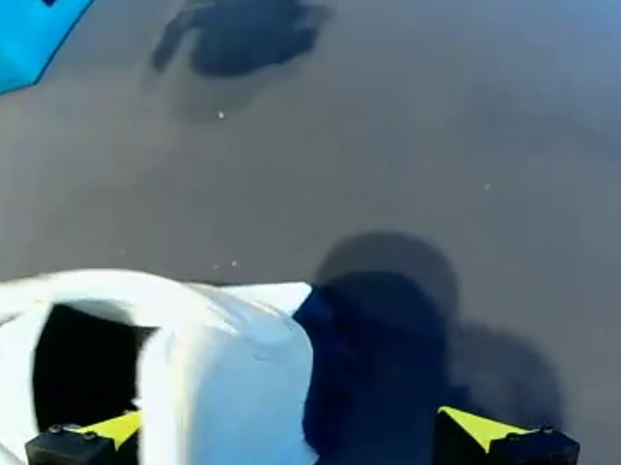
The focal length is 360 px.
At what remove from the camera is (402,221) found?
7.16 inches

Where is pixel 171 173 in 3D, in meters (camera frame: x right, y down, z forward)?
(-0.084, -0.038, 0.209)

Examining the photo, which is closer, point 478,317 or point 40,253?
point 478,317

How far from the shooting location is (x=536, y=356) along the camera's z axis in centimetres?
15.3

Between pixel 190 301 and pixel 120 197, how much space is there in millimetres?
155

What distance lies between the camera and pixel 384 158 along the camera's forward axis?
0.634 ft

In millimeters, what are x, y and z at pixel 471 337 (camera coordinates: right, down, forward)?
(80, 50, 161)

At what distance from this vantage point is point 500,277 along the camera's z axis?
0.548 ft

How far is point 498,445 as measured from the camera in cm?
6.3

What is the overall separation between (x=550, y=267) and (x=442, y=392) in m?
0.089

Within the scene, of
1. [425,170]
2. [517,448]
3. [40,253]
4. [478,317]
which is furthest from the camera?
[40,253]

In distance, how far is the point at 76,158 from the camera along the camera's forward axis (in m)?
0.228

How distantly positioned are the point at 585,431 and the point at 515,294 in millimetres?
94

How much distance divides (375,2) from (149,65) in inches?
7.00

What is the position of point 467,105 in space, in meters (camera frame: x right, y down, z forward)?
(0.095, -0.080, 0.198)

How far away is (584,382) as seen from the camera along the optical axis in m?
0.143

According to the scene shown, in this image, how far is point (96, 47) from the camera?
0.878 ft

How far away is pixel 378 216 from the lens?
0.605 feet

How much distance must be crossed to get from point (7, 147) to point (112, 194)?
0.177m

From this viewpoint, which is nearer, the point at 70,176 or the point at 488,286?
the point at 488,286

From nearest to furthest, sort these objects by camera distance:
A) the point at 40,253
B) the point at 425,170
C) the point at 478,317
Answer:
the point at 478,317 < the point at 425,170 < the point at 40,253

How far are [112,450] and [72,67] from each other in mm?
344

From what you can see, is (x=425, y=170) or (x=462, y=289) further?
(x=425, y=170)
